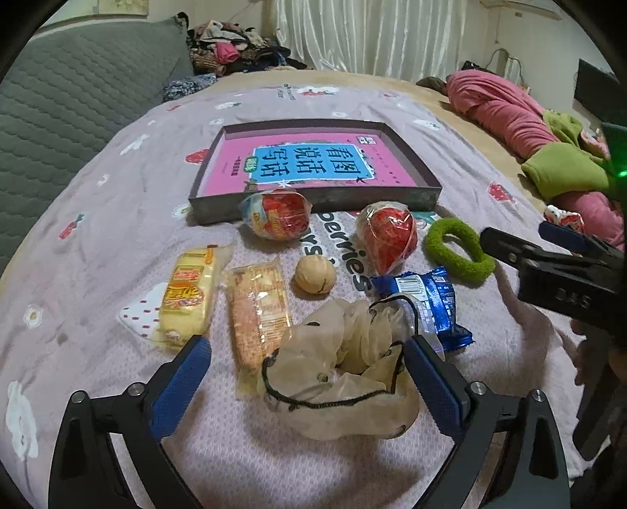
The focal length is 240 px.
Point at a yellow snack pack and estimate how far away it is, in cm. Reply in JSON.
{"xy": [186, 298], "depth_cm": 15.8}
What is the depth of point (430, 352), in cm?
9.0
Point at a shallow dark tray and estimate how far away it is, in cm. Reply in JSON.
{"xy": [220, 213], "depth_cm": 25.1}
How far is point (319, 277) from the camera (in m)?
0.183
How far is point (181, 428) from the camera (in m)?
0.118
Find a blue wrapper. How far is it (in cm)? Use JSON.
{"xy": [427, 298], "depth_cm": 16.2}
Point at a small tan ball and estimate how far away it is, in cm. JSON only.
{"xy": [316, 276], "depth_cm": 18.3}
